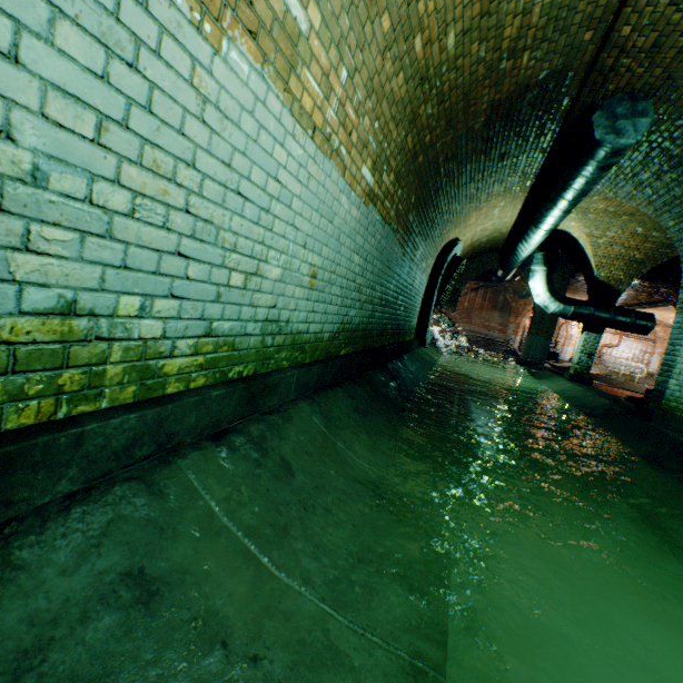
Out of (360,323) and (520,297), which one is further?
(520,297)

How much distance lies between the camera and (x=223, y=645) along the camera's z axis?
1.11 meters

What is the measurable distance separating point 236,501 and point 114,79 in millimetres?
1651

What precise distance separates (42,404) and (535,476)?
13.3 ft

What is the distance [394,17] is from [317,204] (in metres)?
1.49

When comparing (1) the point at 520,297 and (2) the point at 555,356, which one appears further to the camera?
(2) the point at 555,356

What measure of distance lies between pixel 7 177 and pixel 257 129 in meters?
1.15

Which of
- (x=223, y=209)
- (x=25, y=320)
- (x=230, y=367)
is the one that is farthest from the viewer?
(x=230, y=367)

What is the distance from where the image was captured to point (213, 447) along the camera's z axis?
5.84 feet

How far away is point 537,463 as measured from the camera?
4.08 meters

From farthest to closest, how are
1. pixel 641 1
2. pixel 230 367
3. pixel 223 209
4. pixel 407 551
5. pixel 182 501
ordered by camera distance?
pixel 641 1 > pixel 230 367 > pixel 407 551 > pixel 223 209 > pixel 182 501

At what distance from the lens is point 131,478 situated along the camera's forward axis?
1383mm

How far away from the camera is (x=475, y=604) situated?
1767 millimetres

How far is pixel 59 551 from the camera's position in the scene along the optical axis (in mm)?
1051

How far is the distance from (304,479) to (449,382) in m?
6.09

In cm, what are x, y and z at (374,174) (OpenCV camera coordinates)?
(33, -164, 350)

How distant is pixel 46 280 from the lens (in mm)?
1104

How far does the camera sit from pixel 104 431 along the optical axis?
1301 millimetres

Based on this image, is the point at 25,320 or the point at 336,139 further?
the point at 336,139

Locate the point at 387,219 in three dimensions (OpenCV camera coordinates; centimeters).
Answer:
(57, -150, 439)

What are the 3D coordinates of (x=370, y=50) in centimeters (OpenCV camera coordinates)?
(22, -211, 259)

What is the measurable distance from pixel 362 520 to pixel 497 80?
520 centimetres

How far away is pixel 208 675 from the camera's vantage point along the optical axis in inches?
40.2
